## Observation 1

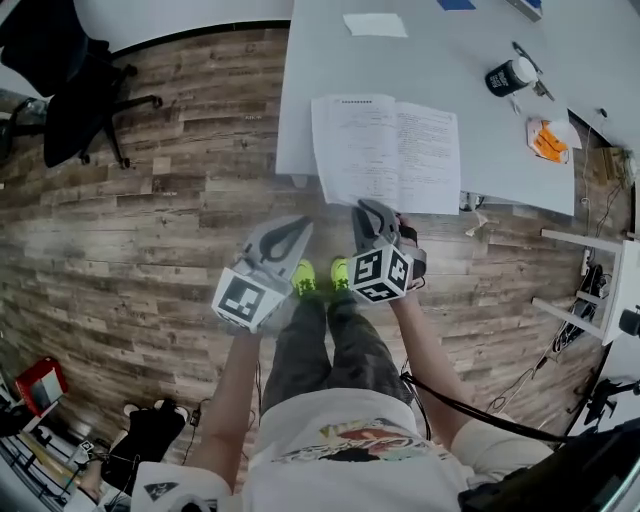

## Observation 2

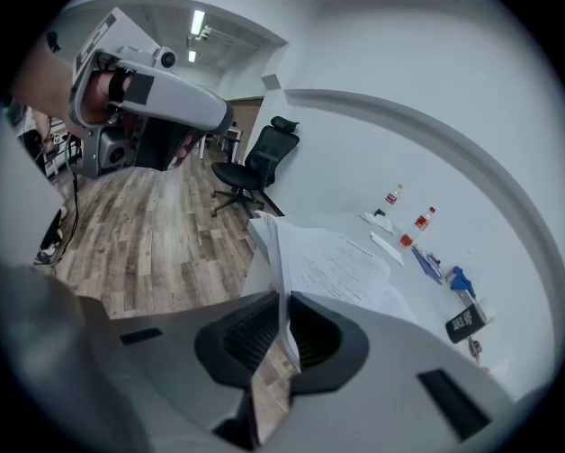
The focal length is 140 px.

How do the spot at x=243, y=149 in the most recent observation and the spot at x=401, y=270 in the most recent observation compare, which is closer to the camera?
the spot at x=401, y=270 in the most recent observation

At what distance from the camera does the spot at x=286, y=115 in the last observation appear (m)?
~1.49 metres

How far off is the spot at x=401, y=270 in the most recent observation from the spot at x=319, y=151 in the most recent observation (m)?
~1.24 metres

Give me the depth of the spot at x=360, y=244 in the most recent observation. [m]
~0.37 metres

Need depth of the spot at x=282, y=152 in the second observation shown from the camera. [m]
~1.36 metres

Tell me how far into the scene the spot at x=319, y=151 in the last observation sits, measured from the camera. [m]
~1.23 metres

